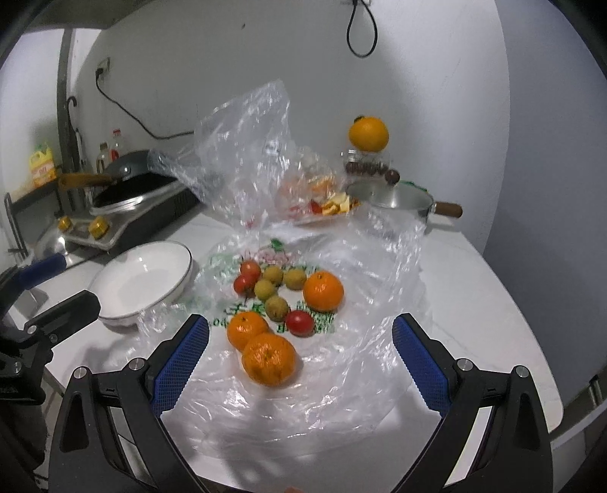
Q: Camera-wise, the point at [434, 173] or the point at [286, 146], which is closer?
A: The closer one is the point at [286, 146].
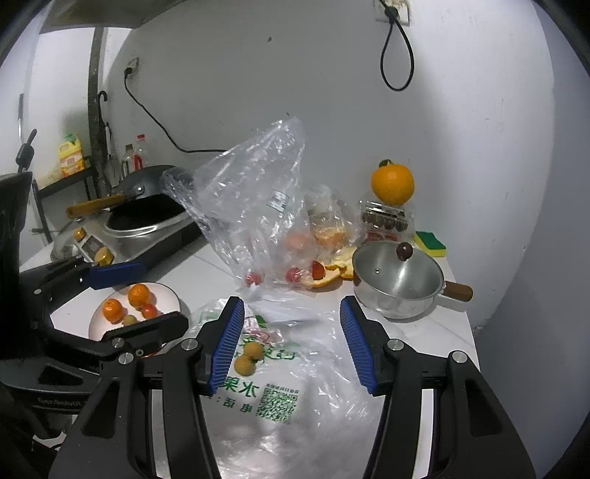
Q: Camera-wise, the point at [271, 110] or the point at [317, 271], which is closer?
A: The closer one is the point at [317, 271].
